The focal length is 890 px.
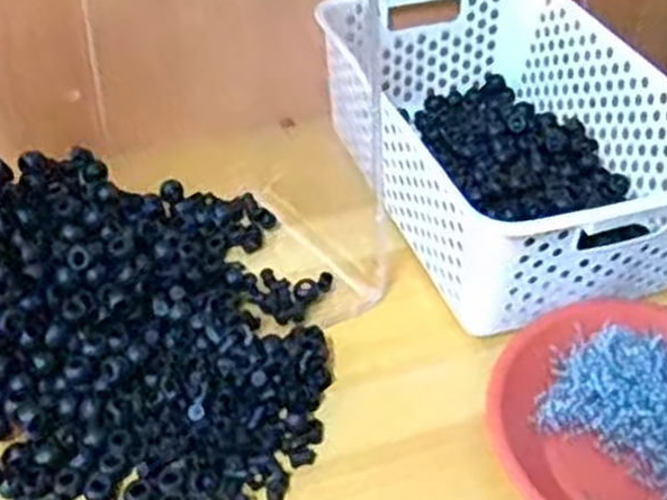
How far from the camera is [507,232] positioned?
20.61 inches

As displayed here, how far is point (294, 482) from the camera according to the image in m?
0.512

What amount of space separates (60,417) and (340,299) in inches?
7.84

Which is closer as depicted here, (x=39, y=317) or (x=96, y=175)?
(x=39, y=317)

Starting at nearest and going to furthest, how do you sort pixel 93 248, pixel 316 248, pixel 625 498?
pixel 625 498, pixel 93 248, pixel 316 248

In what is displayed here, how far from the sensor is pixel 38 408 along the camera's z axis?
1.699 feet

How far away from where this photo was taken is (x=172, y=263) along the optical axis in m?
0.589

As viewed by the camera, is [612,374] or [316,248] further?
[316,248]

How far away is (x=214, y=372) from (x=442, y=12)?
1.276 ft

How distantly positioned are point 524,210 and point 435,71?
0.640ft

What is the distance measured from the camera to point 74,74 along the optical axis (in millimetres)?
684

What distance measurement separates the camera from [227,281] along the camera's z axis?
0.614 meters

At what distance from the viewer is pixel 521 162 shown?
2.279ft

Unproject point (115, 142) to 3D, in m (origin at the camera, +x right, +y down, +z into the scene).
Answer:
(-0.180, -0.089, 0.722)

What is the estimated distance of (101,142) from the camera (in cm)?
72.1

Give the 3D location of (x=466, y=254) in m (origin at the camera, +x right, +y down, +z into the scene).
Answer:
(0.083, 0.003, 0.559)

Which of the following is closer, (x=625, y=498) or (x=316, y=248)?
(x=625, y=498)

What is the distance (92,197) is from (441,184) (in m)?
0.233

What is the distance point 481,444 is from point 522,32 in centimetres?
38.8

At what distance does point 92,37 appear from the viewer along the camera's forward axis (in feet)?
2.191

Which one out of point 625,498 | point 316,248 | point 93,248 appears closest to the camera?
point 625,498

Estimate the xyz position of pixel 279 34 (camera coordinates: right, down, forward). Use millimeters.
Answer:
(-44, -176, 714)

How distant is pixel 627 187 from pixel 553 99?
0.353 feet
